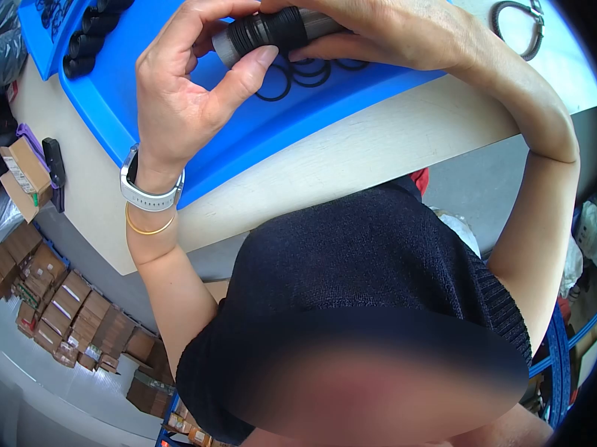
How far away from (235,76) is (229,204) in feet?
0.63

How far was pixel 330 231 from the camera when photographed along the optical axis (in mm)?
218

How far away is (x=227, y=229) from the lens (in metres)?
0.31

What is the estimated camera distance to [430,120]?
0.589ft

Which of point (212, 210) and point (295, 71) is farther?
point (212, 210)

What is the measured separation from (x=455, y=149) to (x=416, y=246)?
121 mm

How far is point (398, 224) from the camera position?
18.8cm

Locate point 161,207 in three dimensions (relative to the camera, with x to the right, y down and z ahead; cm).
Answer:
(-12.7, -1.5, 18.6)

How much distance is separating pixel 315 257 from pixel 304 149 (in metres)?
0.11

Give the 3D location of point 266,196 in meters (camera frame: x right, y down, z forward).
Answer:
(-0.038, -0.032, 0.269)

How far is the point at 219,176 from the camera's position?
0.694 feet

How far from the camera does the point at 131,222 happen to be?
0.686ft

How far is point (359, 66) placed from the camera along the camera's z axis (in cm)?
15.6

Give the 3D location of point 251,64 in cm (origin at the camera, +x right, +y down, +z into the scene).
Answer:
(-2.4, -9.0, 10.5)

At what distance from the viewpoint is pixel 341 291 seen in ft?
0.56

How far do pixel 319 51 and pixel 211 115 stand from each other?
0.269 ft

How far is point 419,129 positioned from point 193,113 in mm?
199

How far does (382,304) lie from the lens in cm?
15.5

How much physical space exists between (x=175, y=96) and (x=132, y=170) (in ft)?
0.35
